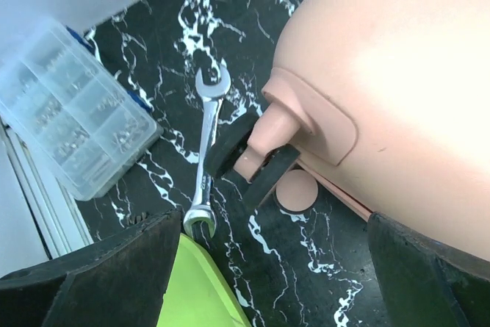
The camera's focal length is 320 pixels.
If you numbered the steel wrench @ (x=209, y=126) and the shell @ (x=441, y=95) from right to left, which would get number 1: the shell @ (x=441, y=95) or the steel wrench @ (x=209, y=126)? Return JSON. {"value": "the shell"}
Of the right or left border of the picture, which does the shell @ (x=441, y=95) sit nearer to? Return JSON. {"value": "right"}
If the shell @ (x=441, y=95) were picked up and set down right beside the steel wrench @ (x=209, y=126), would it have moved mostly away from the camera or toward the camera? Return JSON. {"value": "away from the camera"}
